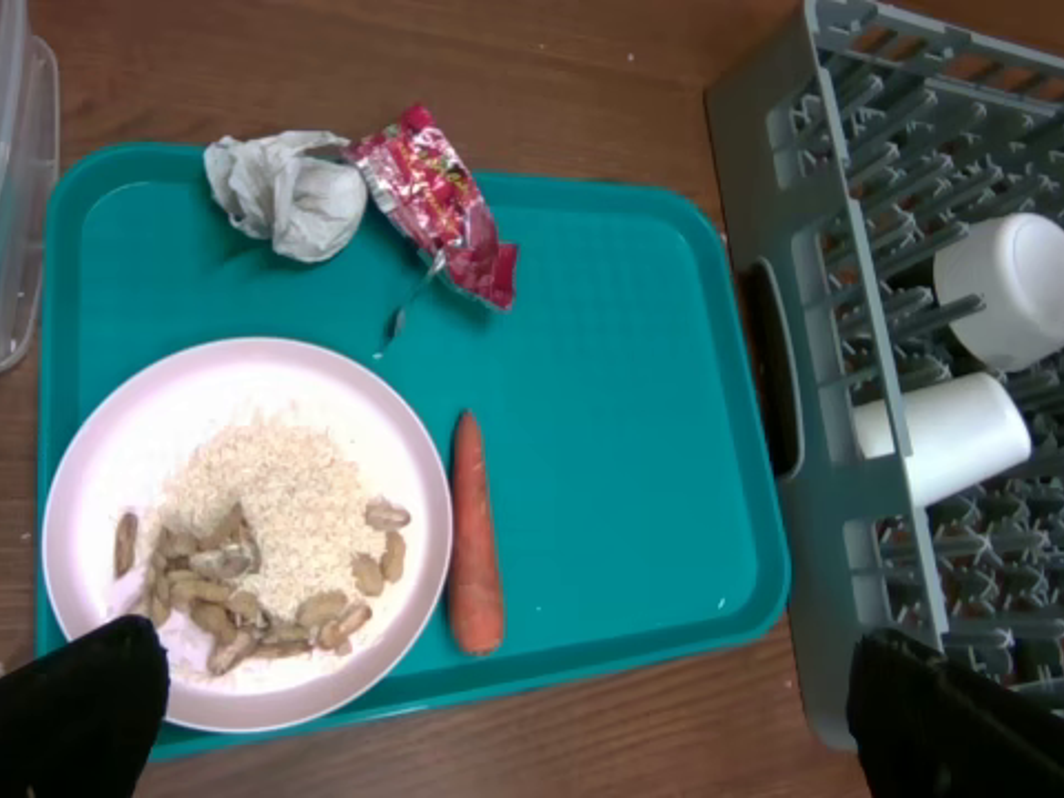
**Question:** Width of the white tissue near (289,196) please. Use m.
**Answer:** approx. 0.077m

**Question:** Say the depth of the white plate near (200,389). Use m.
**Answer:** approx. 0.358m

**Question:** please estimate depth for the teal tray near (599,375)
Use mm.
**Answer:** approx. 461mm

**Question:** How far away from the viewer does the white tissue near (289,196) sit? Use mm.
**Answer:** approx. 359mm

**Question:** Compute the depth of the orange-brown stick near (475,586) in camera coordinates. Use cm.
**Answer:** approx. 37.2cm

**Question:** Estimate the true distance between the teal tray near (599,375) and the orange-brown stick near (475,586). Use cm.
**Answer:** approx. 16.1cm

